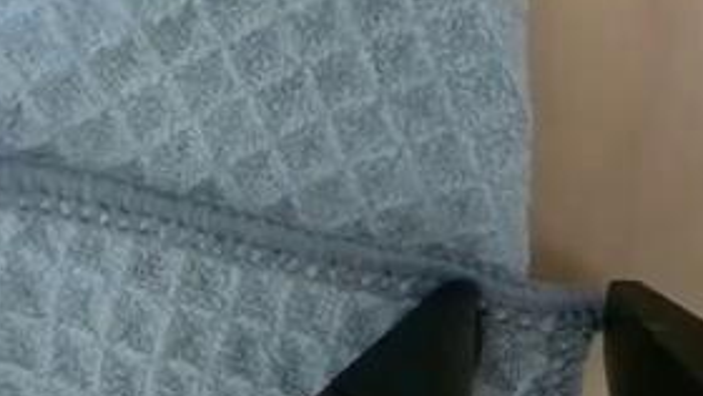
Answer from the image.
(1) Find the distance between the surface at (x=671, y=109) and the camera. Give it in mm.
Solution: 93
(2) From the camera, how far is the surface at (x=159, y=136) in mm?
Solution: 93
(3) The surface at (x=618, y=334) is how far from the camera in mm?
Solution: 92
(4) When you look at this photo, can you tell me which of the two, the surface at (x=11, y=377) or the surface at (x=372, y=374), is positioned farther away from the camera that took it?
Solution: surface at (x=11, y=377)
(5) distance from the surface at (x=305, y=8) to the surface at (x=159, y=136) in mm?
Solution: 22
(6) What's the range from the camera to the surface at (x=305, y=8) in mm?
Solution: 88
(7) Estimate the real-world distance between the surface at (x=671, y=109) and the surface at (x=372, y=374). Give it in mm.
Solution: 48
